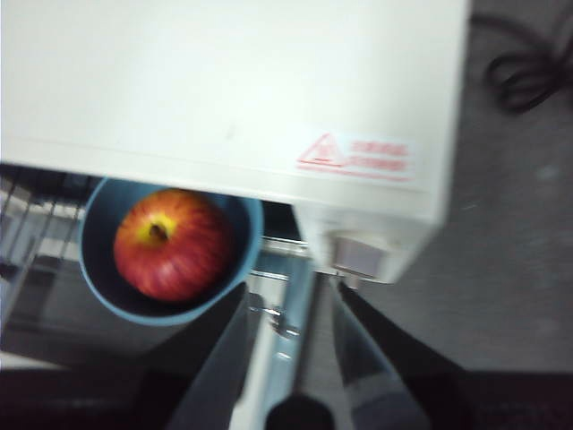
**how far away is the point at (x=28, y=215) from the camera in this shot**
It's about 0.374 m away.

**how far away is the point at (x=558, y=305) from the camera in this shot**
It's about 0.344 m away.

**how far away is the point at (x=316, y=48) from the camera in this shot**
It's about 0.201 m away.

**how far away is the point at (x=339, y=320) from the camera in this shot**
It's about 0.120 m away.

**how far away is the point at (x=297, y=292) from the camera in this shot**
It's about 0.335 m away.

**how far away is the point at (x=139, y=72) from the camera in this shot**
It's about 0.210 m away.

